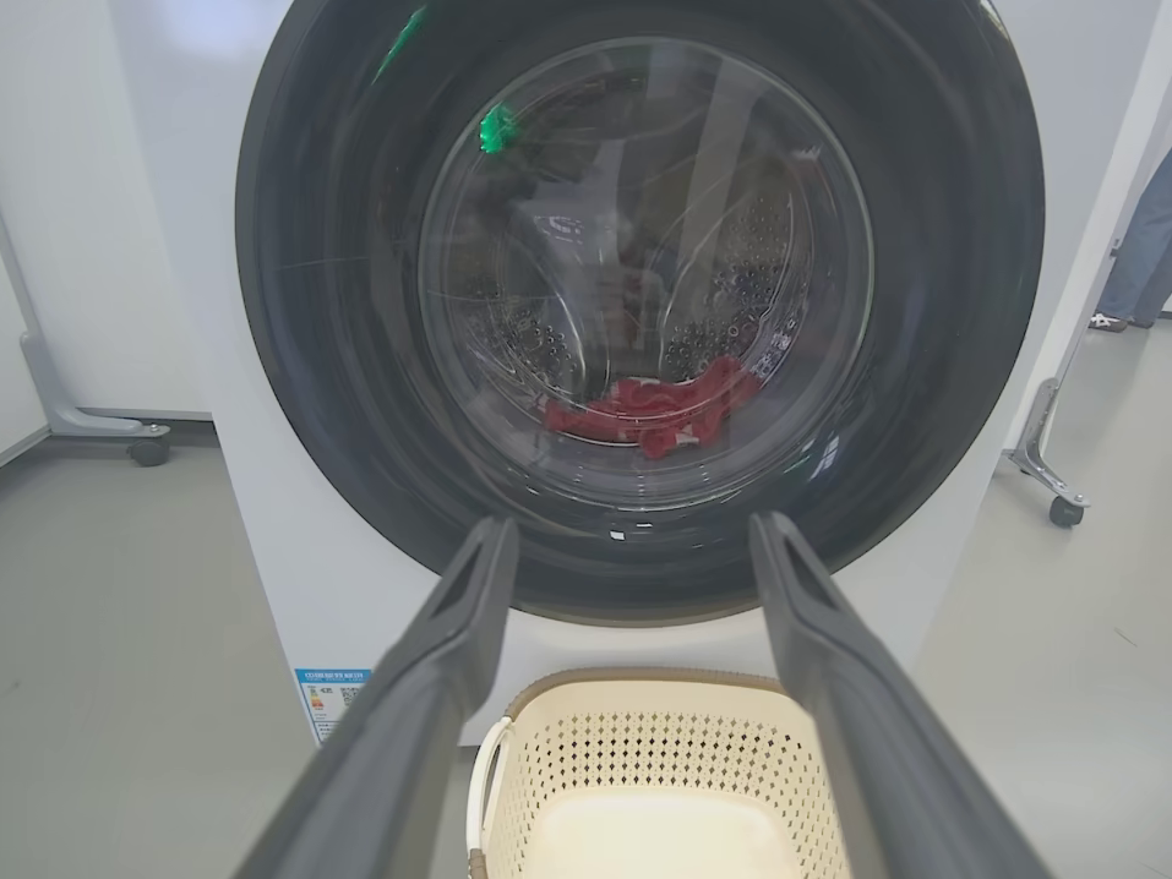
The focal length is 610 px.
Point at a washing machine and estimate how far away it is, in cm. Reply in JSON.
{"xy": [604, 240], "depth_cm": 40.9}
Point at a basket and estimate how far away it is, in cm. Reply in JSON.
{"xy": [648, 776], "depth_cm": 53.3}
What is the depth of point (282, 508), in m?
0.413
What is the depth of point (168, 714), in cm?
58.1
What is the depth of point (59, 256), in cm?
82.1
